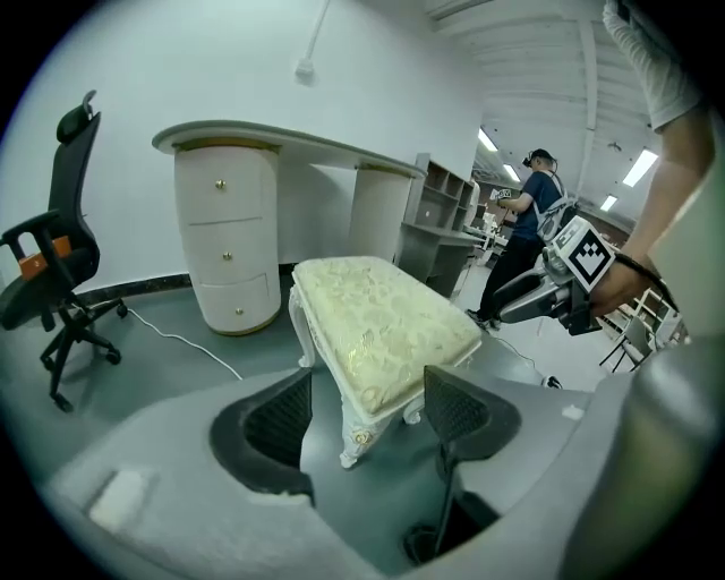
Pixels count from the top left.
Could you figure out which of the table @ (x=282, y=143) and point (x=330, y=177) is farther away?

point (x=330, y=177)

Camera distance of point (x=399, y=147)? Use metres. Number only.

1.125

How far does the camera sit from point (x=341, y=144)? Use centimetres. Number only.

50.2

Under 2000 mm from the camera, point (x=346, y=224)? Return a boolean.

True

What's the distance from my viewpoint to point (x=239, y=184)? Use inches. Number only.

16.4

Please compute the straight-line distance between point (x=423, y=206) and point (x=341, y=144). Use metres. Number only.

1.266

